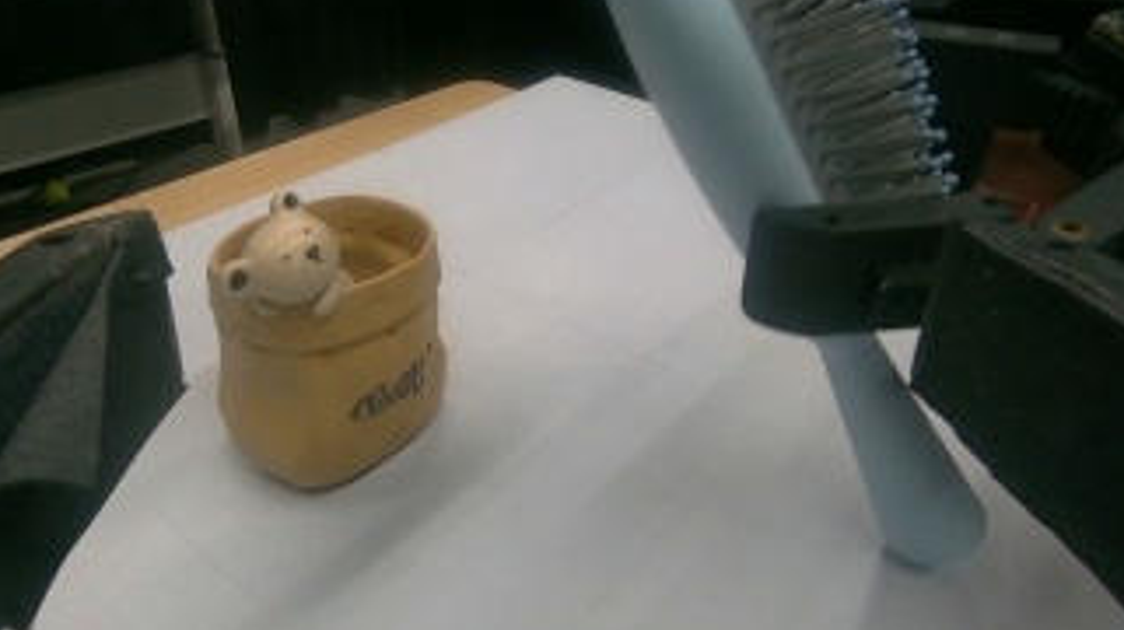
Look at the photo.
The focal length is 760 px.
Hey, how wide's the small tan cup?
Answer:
0.073 m
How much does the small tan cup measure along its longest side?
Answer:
0.105 m
